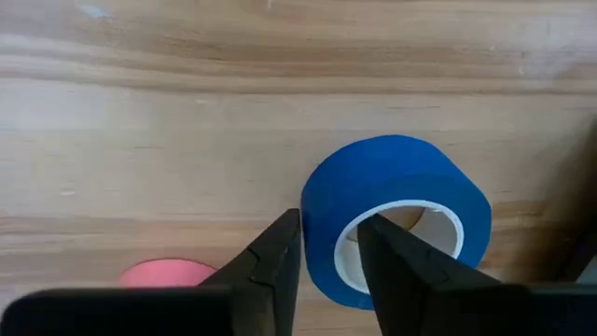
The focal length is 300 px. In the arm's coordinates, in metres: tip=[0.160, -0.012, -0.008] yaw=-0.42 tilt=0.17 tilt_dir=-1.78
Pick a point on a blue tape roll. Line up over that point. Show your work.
Blue tape roll: at (388, 172)
Spot straight below the gripper: (333, 220)
Error right in the image ≈ 0.016 m
Error up in the image ≈ 0.023 m
Image right, in the arm's axes = (cos(yaw), sin(yaw)) = (cos(-0.42), sin(-0.42)) = (0.913, -0.408)
Image up, in the arm's axes = (-sin(yaw), cos(yaw)) = (0.408, 0.913)
Move = error right * image right + error up * image up = 0.016 * (0.913, -0.408) + 0.023 * (0.408, 0.913) = (0.024, 0.014) m
Target = tip + move = (0.160, -0.012) + (0.024, 0.014) = (0.184, 0.002) m
Length of the move = sqrt(0.024^2 + 0.014^2) = 0.028 m
Already lined up (within 0.02 m)? 0.028 >= 0.02, so no
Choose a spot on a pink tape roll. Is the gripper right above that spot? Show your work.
Pink tape roll: at (162, 272)
Spot straight below the gripper: (333, 220)
Error right in the image ≈ -0.069 m
Error up in the image ≈ -0.031 m
Image right, in the arm's axes = (cos(yaw), sin(yaw)) = (cos(-0.42), sin(-0.42)) = (0.913, -0.408)
Image up, in the arm's axes = (-sin(yaw), cos(yaw)) = (0.408, 0.913)
Move = error right * image right + error up * image up = -0.069 * (0.913, -0.408) + (-0.031) * (0.408, 0.913) = (-0.076, 0.000) m
Target = tip + move = (0.160, -0.012) + (-0.076, 0.000) = (0.084, -0.012) m
Length of the move = sqrt((-0.076)^2 + 0.000^2) = 0.076 m
Lined up (within 0.02 m)? 0.076 >= 0.02, so no
